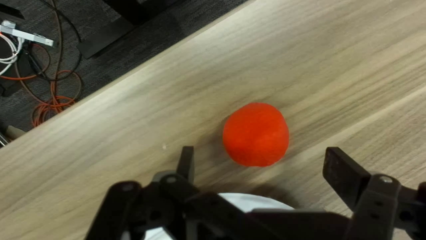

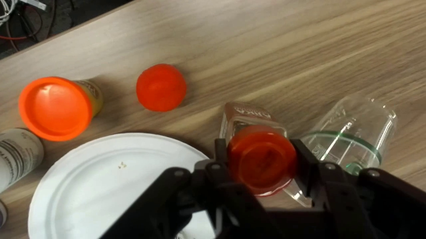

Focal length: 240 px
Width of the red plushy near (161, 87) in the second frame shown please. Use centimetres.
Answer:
4.5
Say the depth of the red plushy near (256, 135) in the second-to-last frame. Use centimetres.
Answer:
14.4
